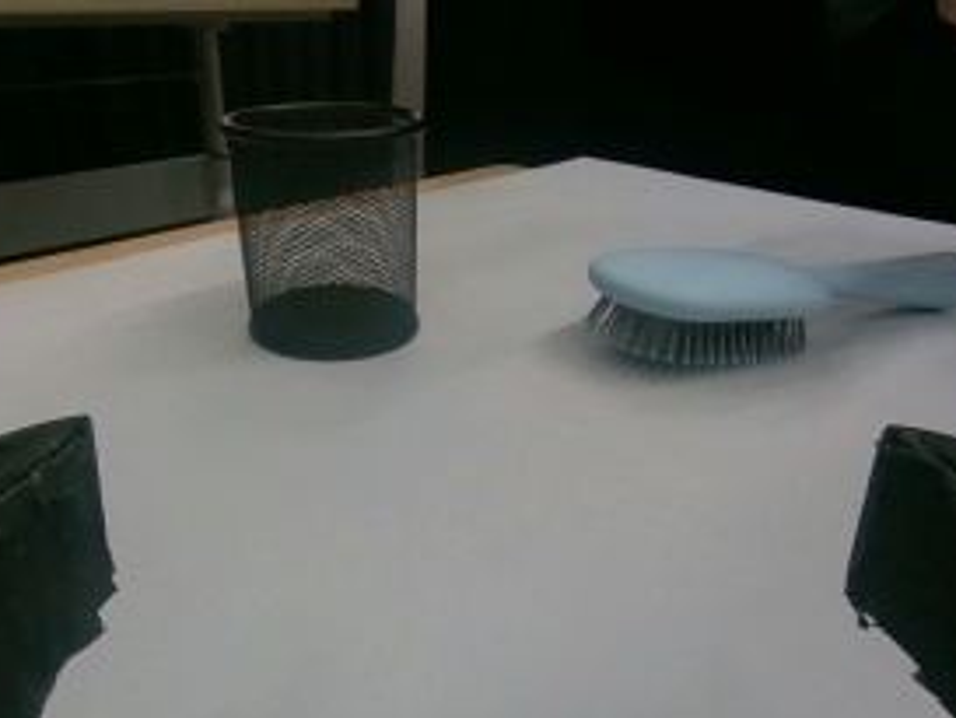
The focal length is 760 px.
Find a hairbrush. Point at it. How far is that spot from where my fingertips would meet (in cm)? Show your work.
Where the fingertips would meet: at (471, 471), depth ≈ 11.4 cm
Hairbrush: at (702, 306), depth ≈ 31.1 cm
Forward = object depth − fingertip depth = 31.1 − 11.4 = 19.7 cm
Right of the fingertips ≈ 11.2 cm
Down from the fingertips ≈ -5.4 cm
Distance = √(forward² + right² + down²) = √(19.7² + 11.2² + (-5.4)²) = 23.3 cm
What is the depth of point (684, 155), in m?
0.86
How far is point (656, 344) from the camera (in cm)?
34.2
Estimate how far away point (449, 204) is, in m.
0.59
